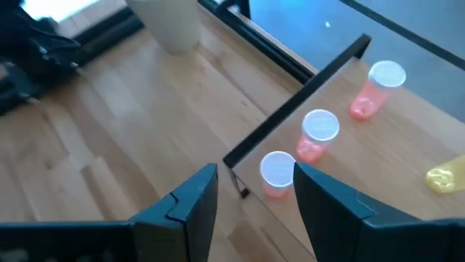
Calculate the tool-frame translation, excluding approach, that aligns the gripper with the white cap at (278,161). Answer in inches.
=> right by 0.7 in, then down by 0.9 in
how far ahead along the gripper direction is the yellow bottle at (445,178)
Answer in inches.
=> about 3.1 in
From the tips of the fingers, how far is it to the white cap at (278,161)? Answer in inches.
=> about 2.4 in
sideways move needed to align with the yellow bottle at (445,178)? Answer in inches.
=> right by 6.6 in
